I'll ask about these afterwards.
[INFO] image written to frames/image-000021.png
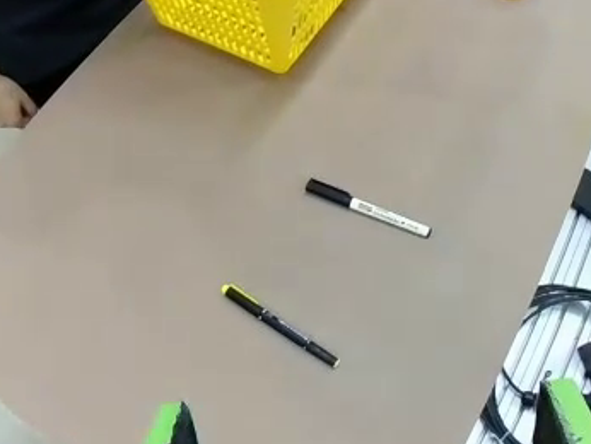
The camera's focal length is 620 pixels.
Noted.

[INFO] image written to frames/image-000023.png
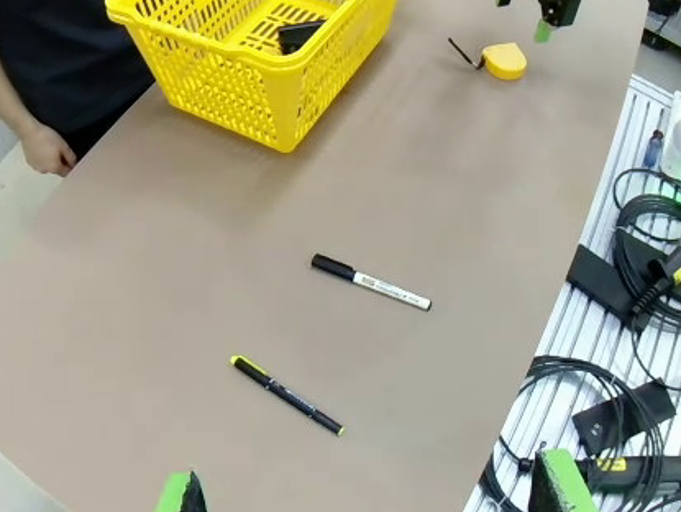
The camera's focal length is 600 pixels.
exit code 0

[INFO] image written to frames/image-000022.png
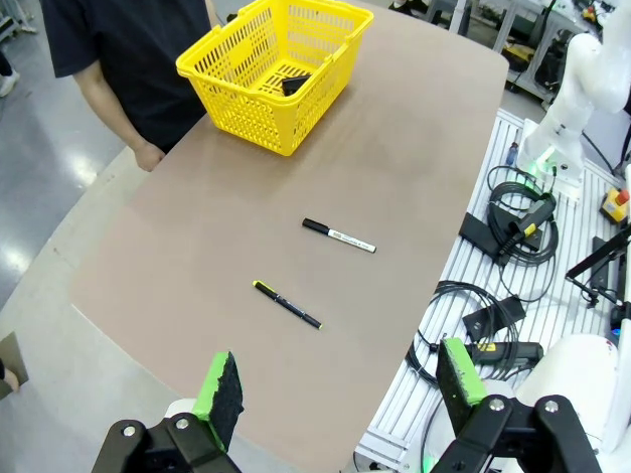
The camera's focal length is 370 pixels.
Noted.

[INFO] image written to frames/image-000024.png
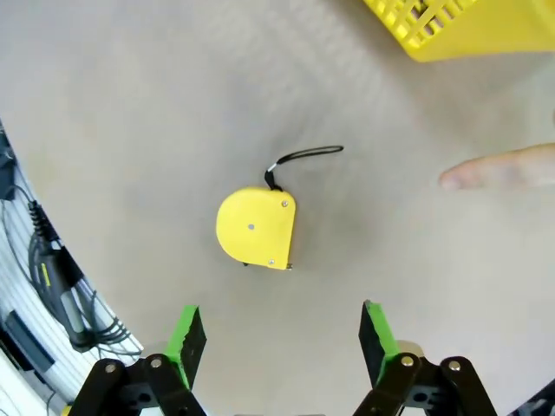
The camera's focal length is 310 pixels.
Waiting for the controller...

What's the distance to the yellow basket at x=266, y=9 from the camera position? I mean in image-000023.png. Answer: 851mm
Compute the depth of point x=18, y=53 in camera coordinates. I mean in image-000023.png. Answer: 772mm
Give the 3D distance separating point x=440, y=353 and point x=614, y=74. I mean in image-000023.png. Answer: 549mm
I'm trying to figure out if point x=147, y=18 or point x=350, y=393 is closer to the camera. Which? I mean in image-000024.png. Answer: Point x=147, y=18
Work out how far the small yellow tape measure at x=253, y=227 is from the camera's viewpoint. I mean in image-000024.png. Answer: 229mm
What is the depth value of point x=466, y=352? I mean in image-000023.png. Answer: 606mm
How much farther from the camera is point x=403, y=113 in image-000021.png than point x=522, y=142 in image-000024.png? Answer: 472mm
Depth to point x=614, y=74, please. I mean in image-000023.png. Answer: 830mm
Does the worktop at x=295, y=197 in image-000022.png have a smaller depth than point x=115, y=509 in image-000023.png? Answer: No
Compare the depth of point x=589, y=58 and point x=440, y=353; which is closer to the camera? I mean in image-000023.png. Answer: Point x=440, y=353
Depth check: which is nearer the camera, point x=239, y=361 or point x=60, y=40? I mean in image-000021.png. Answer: Point x=239, y=361
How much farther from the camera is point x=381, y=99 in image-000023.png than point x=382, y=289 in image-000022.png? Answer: 175mm
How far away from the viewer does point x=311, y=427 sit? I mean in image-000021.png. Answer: 546mm
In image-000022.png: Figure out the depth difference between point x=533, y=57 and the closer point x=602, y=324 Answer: 1087mm
